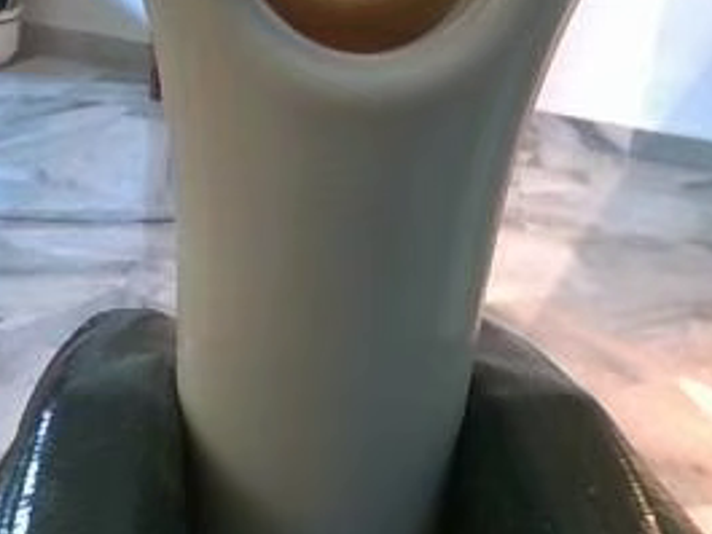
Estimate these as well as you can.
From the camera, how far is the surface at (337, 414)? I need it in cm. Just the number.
7.0
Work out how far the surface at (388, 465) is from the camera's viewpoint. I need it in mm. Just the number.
74
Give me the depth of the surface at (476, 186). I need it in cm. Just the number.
6.9
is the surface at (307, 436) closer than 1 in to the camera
No
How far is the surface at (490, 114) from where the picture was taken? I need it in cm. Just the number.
6.6
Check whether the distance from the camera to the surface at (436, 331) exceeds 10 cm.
No
